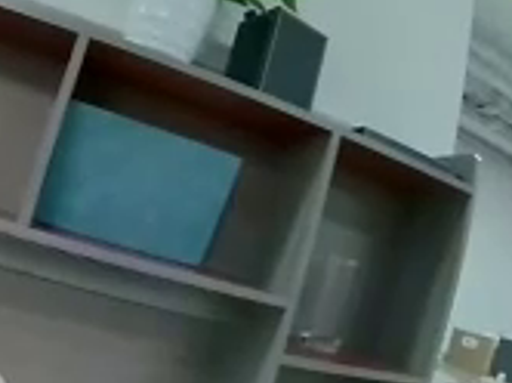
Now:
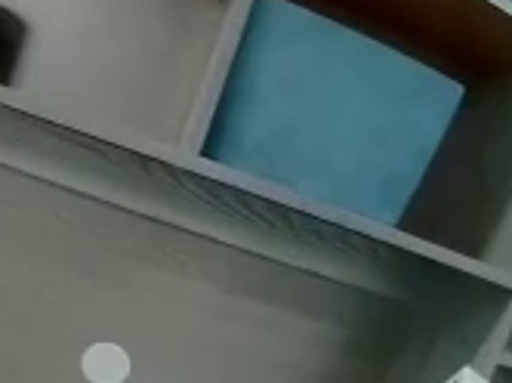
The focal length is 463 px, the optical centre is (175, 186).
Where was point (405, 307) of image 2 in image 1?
[227, 325]
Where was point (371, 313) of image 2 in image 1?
[195, 332]
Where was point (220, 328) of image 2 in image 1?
[73, 353]
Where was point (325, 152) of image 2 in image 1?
[135, 215]
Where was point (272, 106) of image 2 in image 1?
[91, 184]
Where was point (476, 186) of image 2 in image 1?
[256, 233]
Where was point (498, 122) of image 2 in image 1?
[269, 183]
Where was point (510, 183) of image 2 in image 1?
[286, 227]
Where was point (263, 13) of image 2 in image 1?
[77, 119]
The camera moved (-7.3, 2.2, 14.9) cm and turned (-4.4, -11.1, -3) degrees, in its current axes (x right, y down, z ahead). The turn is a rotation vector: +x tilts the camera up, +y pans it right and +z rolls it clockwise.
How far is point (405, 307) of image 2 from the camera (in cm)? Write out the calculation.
In image 1: (227, 325)
Lens distortion: too large to triangulate
Depth: about 47.1 cm
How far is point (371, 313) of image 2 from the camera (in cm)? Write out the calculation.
In image 1: (195, 332)
Lens distortion: too large to triangulate
Depth: about 47.0 cm
